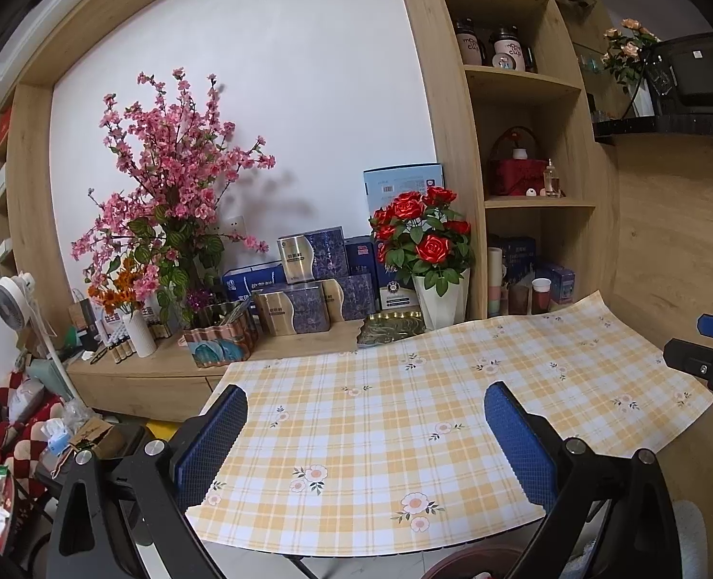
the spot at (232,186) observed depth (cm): 105.1
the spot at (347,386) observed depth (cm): 64.8
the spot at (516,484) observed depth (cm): 32.5
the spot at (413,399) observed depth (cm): 57.1
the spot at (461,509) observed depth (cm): 31.4
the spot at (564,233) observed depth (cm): 86.1
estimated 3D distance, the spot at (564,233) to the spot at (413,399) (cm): 82.0
